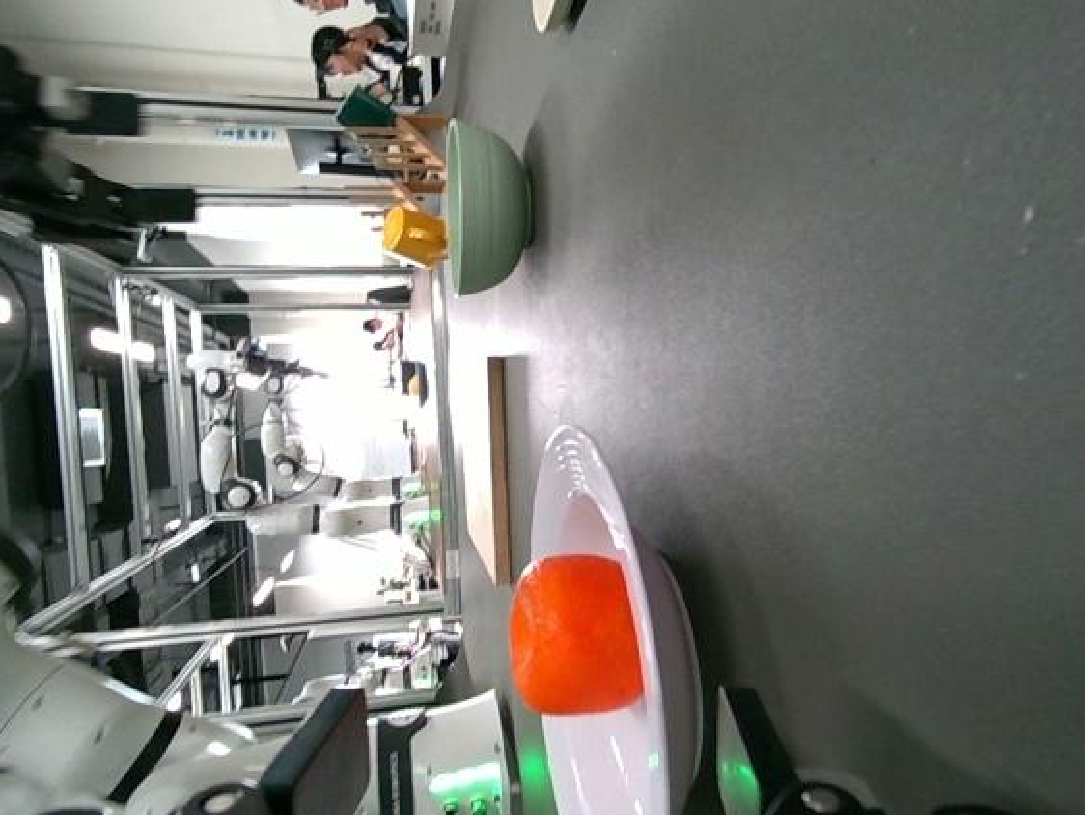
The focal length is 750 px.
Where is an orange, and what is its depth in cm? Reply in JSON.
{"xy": [576, 659], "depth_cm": 28.9}
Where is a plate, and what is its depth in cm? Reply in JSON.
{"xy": [622, 765], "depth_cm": 34.8}
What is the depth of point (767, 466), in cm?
22.3
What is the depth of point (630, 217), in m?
0.336
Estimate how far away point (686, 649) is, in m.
0.249
